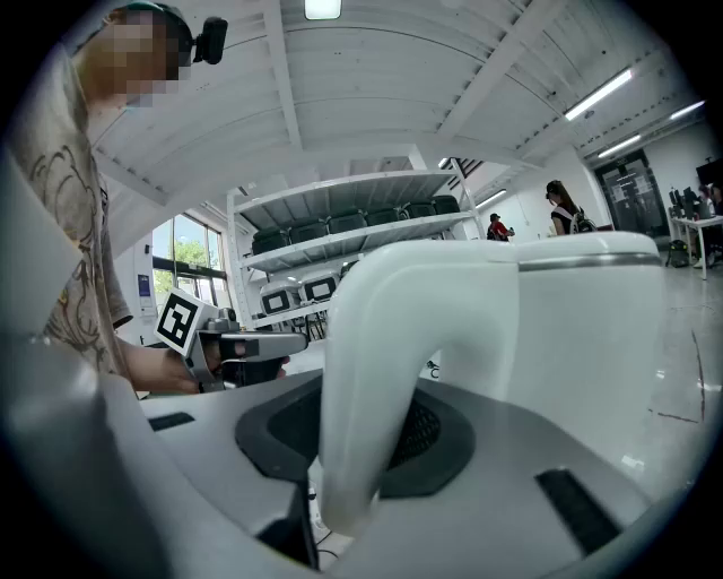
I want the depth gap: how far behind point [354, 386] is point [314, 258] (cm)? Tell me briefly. That's about 151.0 centimetres.
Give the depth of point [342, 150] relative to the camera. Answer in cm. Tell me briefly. The camera is 171.6 centimetres from point [342, 150].
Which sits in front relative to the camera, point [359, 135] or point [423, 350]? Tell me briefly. Point [423, 350], I think.
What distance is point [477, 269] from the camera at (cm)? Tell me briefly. Around 6.7 centimetres.
